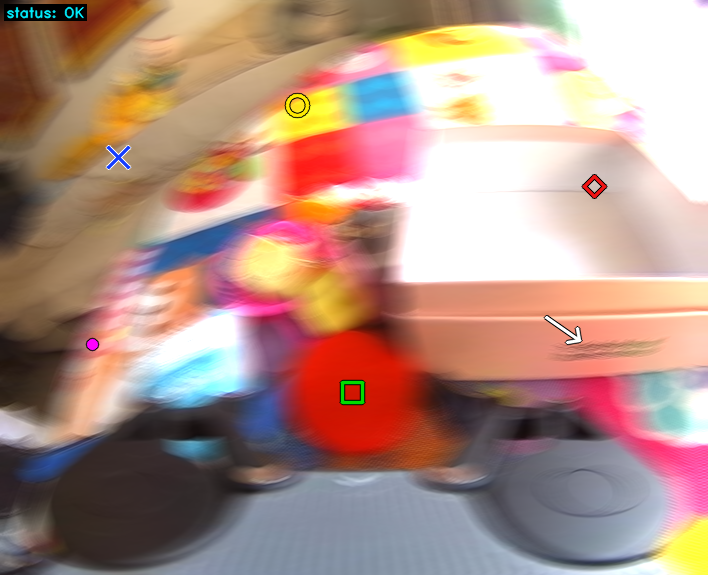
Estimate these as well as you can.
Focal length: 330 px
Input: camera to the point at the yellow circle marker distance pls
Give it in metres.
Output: Roughly 0.418 metres.
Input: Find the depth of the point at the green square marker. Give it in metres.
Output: 0.130 metres, roughly.
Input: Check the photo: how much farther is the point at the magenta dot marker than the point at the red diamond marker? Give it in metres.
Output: Around 0.050 metres deeper.
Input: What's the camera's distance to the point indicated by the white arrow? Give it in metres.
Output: Close to 0.121 metres.
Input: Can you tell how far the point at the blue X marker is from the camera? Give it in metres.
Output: Close to 1.133 metres.
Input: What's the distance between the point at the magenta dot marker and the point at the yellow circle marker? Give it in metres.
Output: The distance is about 0.420 metres.
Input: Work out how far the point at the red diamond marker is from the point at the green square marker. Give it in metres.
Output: 0.285 metres
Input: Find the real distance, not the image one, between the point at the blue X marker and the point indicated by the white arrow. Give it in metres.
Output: 1.715 metres or so.
